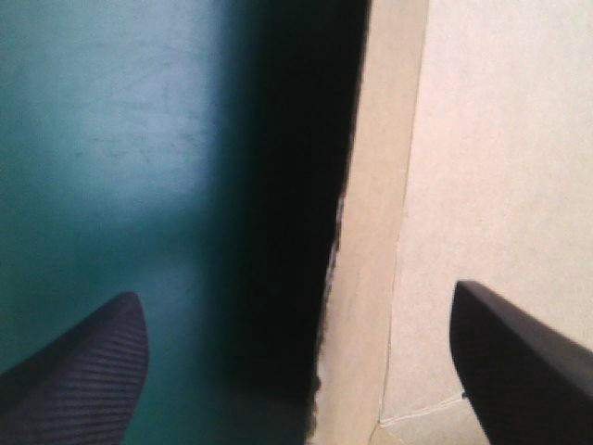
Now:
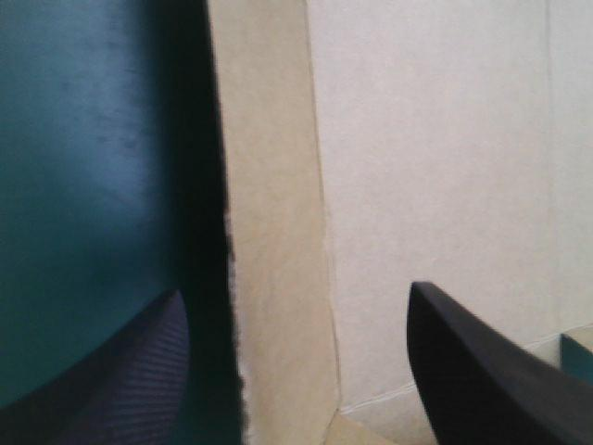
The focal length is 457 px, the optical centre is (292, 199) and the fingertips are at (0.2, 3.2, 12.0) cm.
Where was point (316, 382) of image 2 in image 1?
[368, 390]
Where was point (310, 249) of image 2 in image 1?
[387, 250]
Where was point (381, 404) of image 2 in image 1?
[418, 419]
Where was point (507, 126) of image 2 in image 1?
[577, 150]
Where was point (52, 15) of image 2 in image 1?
out of view
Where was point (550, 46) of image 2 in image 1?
out of view
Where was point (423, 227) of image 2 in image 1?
[488, 241]
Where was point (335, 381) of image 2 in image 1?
[381, 391]
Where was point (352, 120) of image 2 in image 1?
[446, 122]
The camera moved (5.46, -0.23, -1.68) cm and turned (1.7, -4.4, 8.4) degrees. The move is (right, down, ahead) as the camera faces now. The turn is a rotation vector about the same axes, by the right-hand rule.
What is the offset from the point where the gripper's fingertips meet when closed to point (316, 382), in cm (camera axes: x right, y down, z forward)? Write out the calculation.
In image 1: (368, 390)
Lens distortion: small
Corrected for the turn = (368, 390) rotated by (-1.7, 4.4, -8.4) degrees = (435, 394)
Parallax in x = 435 - 316 = 119 px
Pixels from centre = 435 - 292 = 143 px
Depth = (focal length * move right - pixels from centre * move ahead) / parallax = (457 * 5.46 - 143 * (-1.68)) / 119 = (2495.22 - (-240.24)) / 119 = 2735.46 / 119 = 23.0 cm
Right of the camera = (x - centre x) * depth / focal length = (316 - 292) * 23.0 / 457 = 1.2 cm
Down from the camera = (y - centre y) * depth / focal length = (382 - 199) * 23.0 / 457 = 9.2 cm
Offset = (right, down, depth) - fingertips = (1.2, 9.2, 23.0) - (0.2, 3.2, 12.0) = (1.0, 6.0, 11.0) cm
Between the fingers? no
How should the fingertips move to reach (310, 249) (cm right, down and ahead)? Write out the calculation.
In image 1: (387, 250)
Lens distortion: small
Corrected for the turn = (387, 250) rotated by (-1.7, 4.4, -8.4) degrees = (432, 247)
Parallax in x = 432 - 310 = 122 px
Pixels from centre = 432 - 292 = 140 px
Depth = (focal length * move right - pixels from centre * move ahead) / parallax = (457 * 5.46 - 140 * (-1.68)) / 122 = (2495.22 - (-235.2)) / 122 = 2730.42 / 122 = 22.4 cm
Right of the camera = (x - centre x) * depth / focal length = (310 - 292) * 22.4 / 457 = 0.9 cm
Down from the camera = (y - centre y) * depth / focal length = (249 - 199) * 22.4 / 457 = 2.5 cm
Offset = (right, down, depth) - fingertips = (0.9, 2.5, 22.4) - (0.2, 3.2, 12.0) = (0.7, -0.7, 10.4) cm
Between the fingers? no
